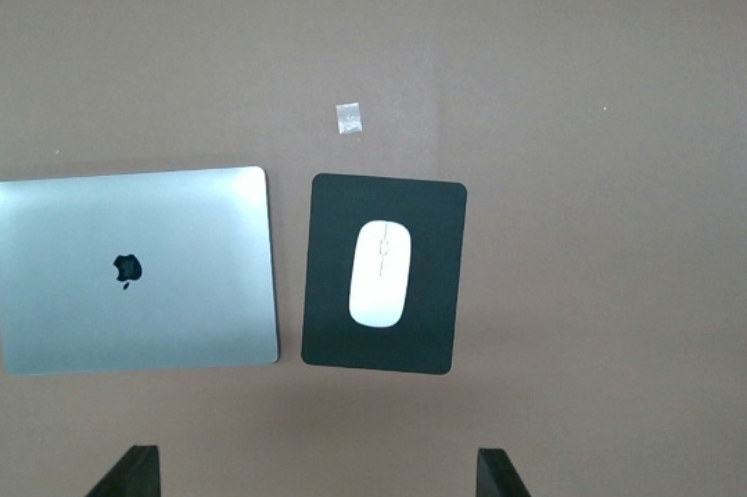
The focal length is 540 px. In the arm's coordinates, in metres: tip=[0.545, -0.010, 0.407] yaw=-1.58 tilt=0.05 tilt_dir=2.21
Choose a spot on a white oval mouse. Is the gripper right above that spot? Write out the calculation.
White oval mouse: at (381, 262)
Where the gripper would land: (359, 270)
Offset right in the picture ≈ 0.024 m
Offset up in the picture ≈ 0.009 m
Picture right, in the arm's axes = (cos(yaw), sin(yaw)) = (cos(-1.58), sin(-1.58)) = (-0.009, -1.000)
Picture up, in the arm's axes = (-sin(yaw), cos(yaw)) = (1.000, -0.009)
Move = offset right * picture right + offset up * picture up = 0.024 * (-0.009, -1.000) + 0.009 * (1.000, -0.009) = (0.009, -0.024) m
Goal = tip + move = (0.545, -0.010) + (0.009, -0.024) = (0.554, -0.034) m
Length of the move = sqrt(0.009^2 + (-0.024)^2) = 0.026 m
Lined up (within 0.02 m)? 0.026 >= 0.02, so no
